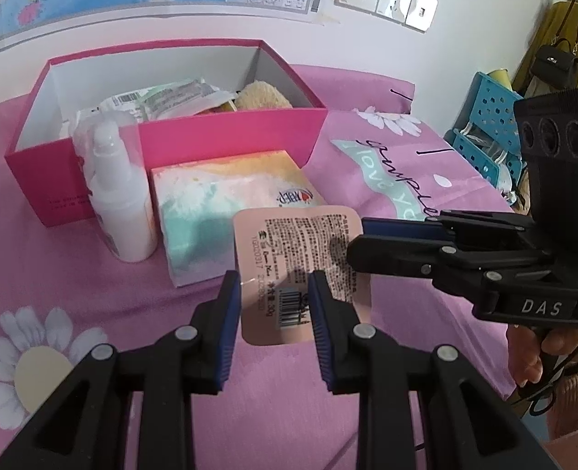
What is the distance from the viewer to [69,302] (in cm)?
16.1

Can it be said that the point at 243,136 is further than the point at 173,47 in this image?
No

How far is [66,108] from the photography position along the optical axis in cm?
24.7

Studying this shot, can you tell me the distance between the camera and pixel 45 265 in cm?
17.2

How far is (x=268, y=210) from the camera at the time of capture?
0.453ft

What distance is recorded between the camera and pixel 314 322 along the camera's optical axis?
0.339ft

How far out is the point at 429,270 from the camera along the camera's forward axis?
11.7 cm

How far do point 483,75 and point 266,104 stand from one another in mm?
773

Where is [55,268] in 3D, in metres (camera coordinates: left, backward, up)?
(0.194, -0.175, -0.034)

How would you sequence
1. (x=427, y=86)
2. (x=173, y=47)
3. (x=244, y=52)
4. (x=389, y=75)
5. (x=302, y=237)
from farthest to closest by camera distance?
(x=427, y=86) > (x=389, y=75) > (x=244, y=52) > (x=173, y=47) > (x=302, y=237)

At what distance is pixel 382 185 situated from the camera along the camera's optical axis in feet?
1.096

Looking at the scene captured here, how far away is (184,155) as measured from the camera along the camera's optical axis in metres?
0.208

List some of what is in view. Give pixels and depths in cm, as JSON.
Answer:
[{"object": "beige plush", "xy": [264, 95], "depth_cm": 24.3}, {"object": "pastel tissue pack", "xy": [217, 195], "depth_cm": 19.1}, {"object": "open pink box", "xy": [217, 135], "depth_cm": 20.8}, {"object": "blue plastic rack", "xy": [488, 117], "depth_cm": 64.3}, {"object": "white pump bottle", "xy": [121, 200], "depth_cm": 15.6}, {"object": "flat pink pouch", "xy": [286, 241], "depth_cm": 13.3}]

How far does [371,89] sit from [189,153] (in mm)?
428

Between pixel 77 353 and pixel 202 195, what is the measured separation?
0.152m

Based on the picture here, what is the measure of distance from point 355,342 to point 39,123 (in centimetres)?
31.4

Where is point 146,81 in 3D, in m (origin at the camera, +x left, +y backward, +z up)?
(0.177, -0.281, 0.189)

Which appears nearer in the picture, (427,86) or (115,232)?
(115,232)
